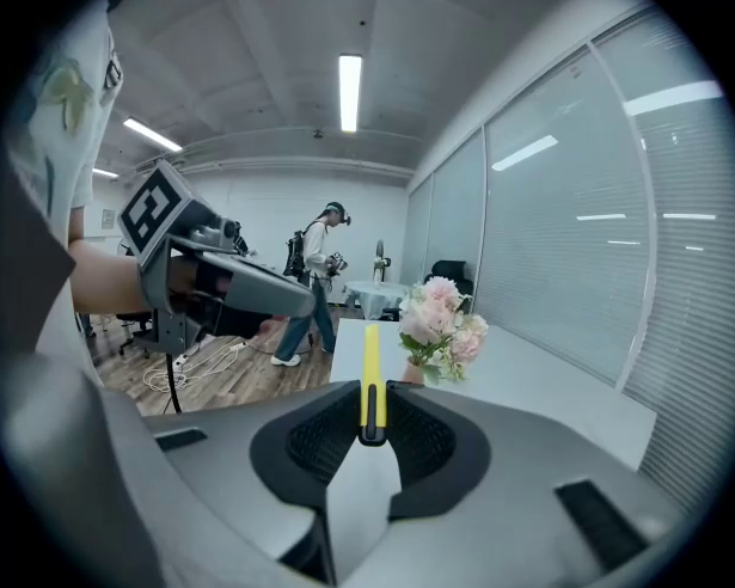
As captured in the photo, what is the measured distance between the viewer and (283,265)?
348.3 cm

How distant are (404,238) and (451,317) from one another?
344.1cm

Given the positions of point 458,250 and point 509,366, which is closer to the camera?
point 509,366

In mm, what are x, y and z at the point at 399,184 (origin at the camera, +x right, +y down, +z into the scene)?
(649, -2221, 3294)

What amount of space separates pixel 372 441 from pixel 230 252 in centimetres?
19.9

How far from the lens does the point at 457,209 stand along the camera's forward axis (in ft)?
5.275

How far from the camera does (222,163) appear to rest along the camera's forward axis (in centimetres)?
264.5

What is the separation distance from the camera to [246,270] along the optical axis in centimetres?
12.2

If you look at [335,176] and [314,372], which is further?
[335,176]

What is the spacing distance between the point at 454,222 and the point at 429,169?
1.204m

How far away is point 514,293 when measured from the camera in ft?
3.086

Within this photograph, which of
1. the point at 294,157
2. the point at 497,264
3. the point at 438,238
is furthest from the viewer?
the point at 294,157

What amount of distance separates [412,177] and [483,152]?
6.710 feet

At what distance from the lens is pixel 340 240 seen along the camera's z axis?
3449 millimetres

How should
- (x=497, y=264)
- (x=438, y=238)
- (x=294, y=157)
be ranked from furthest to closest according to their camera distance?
1. (x=294, y=157)
2. (x=438, y=238)
3. (x=497, y=264)

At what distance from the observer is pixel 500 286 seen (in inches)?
42.02

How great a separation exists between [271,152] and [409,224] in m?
3.003

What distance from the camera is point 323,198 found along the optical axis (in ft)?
10.829

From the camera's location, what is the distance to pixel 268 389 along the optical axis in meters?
1.296

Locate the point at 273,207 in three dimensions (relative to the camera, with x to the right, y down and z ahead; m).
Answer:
(-1.948, -1.776, 3.265)

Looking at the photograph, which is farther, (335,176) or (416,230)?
(335,176)

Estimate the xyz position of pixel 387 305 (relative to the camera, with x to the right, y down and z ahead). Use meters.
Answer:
(0.201, 0.113, 1.777)

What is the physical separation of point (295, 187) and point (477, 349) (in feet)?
13.392
